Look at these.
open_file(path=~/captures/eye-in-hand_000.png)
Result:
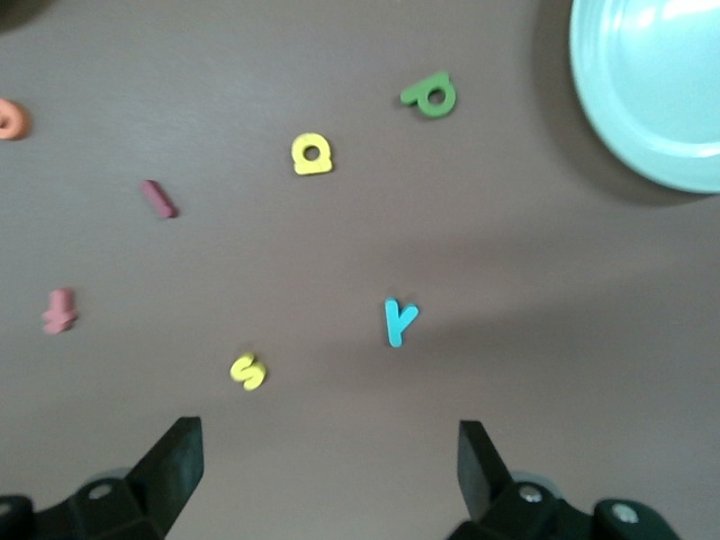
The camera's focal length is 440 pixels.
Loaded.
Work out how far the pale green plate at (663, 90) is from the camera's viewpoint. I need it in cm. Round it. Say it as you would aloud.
Twenty-seven centimetres

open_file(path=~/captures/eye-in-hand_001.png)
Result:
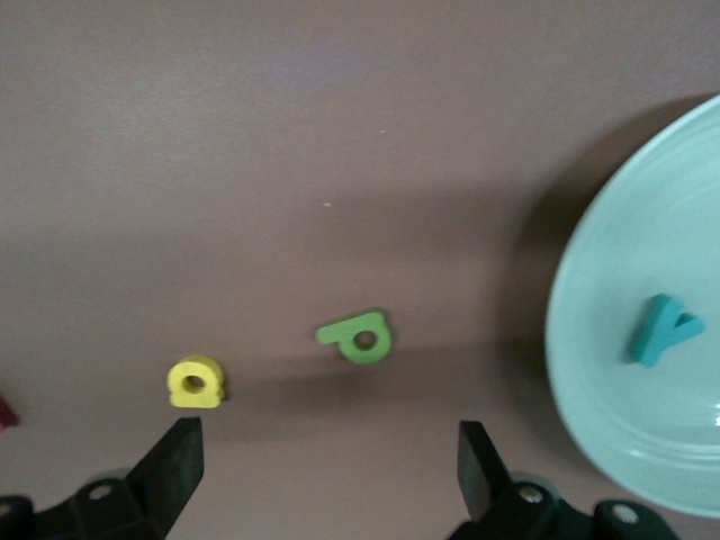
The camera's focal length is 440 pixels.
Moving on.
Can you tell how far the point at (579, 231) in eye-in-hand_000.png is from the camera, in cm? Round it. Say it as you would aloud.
Thirty centimetres

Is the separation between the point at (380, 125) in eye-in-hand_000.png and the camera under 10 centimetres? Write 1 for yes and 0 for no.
0

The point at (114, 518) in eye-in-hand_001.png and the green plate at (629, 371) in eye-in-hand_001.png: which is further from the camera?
The green plate at (629, 371) in eye-in-hand_001.png

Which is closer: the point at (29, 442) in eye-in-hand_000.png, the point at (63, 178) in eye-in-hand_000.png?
The point at (63, 178) in eye-in-hand_000.png

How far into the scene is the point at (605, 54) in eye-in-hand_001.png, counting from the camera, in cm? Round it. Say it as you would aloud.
Eighteen centimetres

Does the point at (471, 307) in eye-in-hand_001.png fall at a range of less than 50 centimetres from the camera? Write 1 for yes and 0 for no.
1

